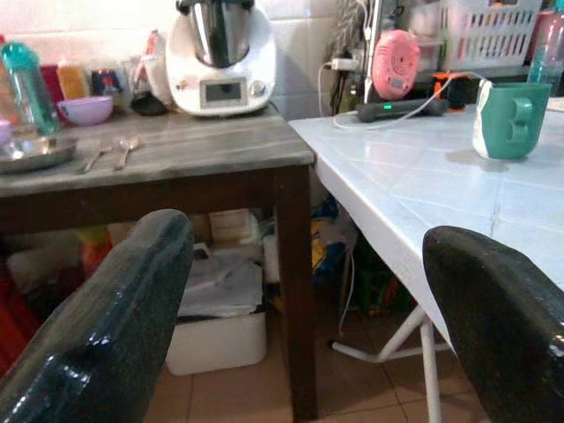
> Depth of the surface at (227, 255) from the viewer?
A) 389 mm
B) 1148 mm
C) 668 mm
B) 1148 mm
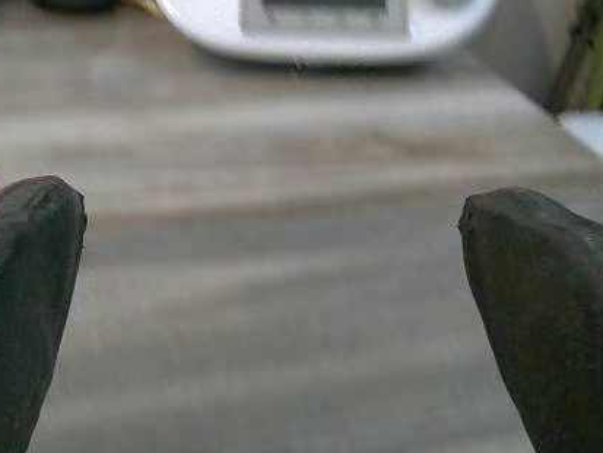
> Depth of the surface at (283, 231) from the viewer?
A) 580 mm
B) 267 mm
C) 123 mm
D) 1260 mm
B) 267 mm
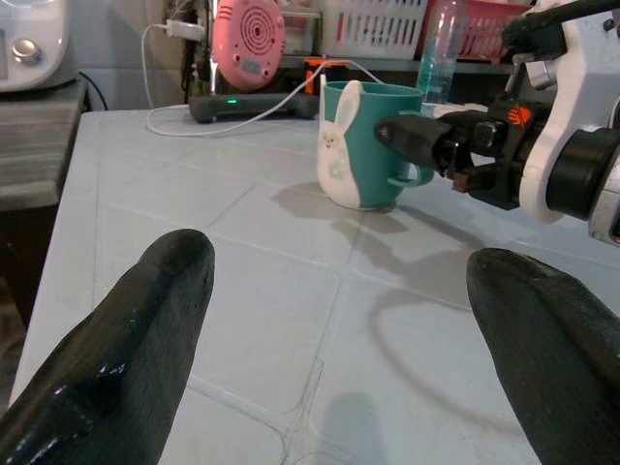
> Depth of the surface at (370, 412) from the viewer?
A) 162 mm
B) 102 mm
A) 162 mm
